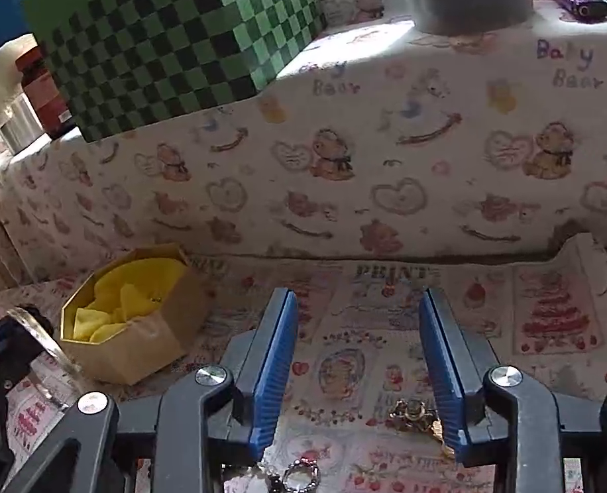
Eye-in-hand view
depth at the gold trinket at (x=416, y=410)	0.192 metres.
the green checkered box at (x=174, y=12) camera range	0.185 metres.
distance from camera to the spot at pixel (x=244, y=482)	0.192 metres.
camera-to-spot at pixel (x=421, y=6) distance	0.194 metres.
the spot at pixel (x=313, y=377) observed depth	0.232 metres.
shallower of the spot at pixel (x=513, y=209) and the spot at pixel (x=297, y=193)	The spot at pixel (x=513, y=209).
direct distance the spot at pixel (x=244, y=482)–the green checkered box at (x=174, y=12)	0.251 metres.
